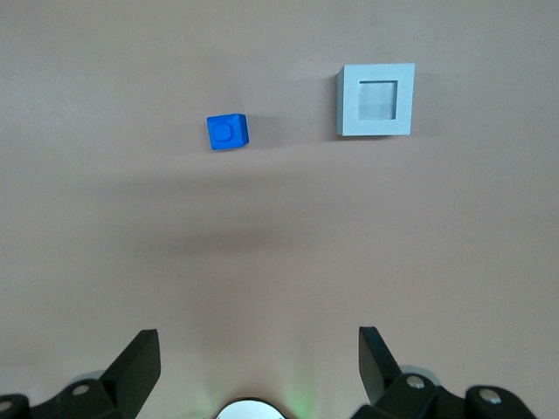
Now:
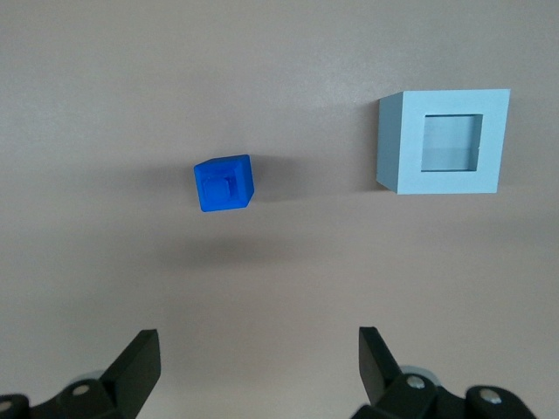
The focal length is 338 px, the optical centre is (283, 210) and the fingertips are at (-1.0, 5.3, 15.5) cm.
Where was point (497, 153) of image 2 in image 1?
[409, 107]
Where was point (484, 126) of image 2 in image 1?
[399, 88]
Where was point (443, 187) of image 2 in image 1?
[373, 130]
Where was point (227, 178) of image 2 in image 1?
[229, 124]
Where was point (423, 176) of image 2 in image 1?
[359, 123]
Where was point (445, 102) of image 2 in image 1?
[372, 72]
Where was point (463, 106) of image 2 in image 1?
[384, 75]
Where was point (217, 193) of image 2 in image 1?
[223, 134]
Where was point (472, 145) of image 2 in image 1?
[393, 102]
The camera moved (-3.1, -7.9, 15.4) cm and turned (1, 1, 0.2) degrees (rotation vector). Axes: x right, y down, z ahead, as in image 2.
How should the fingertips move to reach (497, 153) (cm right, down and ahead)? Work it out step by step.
Same point in image 1: (409, 107)
Lens distortion: small
Corrected for the turn = (409, 107) rotated by (-1, -1, -0.2) degrees = (401, 114)
Disparity in x = 401 - 497 = -96 px
Pixels from centre = 401 - 283 = 118 px
Depth = (focal length * move right - pixels from centre * move ahead) / disparity = (338 * (-3.1) - 118 * 15.4) / (-96) = (-1047.8 - 1817.2) / (-96) = -2865 / (-96) = 29.8 cm
Right of the camera ~ 19.1 cm
Down from the camera ~ -5.1 cm
From the fingertips = (right, down, depth) - fingertips = (19.1, -5.1, 29.8) - (-1.0, 5.3, 15.5) = (20.1, -10.4, 14.3) cm
Would the fingertips close on that exact spot? no
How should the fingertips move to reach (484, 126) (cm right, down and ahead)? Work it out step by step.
Same point in image 1: (399, 88)
Lens distortion: small
Corrected for the turn = (399, 88) rotated by (-1, -1, -0.2) degrees = (391, 95)
Disparity in x = 391 - 484 = -93 px
Pixels from centre = 391 - 283 = 108 px
Depth = (focal length * move right - pixels from centre * move ahead) / disparity = (338 * (-3.1) - 108 * 15.4) / (-93) = (-1047.8 - 1663.2) / (-93) = -2711 / (-93) = 29.2 cm
Right of the camera ~ 17.6 cm
Down from the camera ~ -7.3 cm
From the fingertips = (right, down, depth) - fingertips = (17.6, -7.3, 29.2) - (-1.0, 5.3, 15.5) = (18.6, -12.6, 13.7) cm
Would the fingertips close on that exact spot? no
